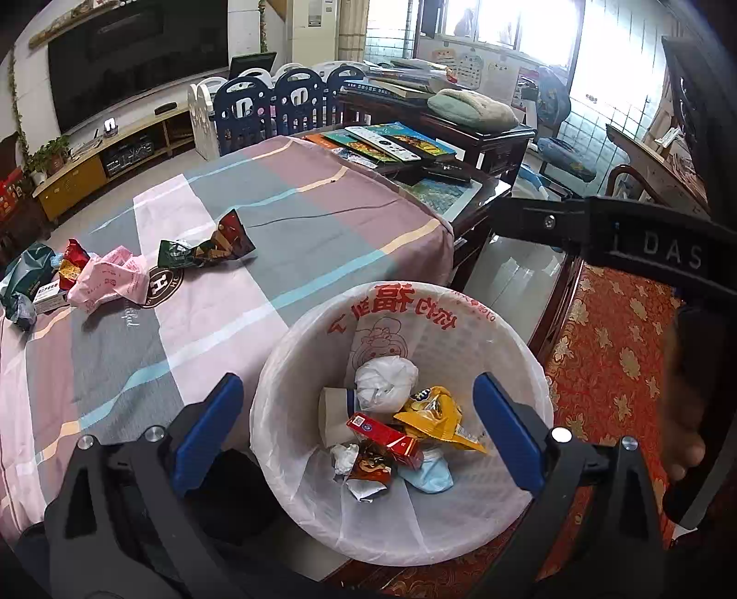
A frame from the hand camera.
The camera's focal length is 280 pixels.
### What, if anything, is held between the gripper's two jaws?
The gripper's jaws are open and are not holding anything.

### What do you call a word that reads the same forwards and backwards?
A palindrome

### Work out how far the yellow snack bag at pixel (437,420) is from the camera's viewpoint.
11.5 in

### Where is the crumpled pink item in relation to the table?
It is lying on top of the striped cloth that covers the table.

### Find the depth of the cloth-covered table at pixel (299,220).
15.5 in

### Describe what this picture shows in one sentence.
An open gripper is over a lined trash bin with some litter in it, beside a cloth-covered table with crumpled wrappers in a cluttered living room.

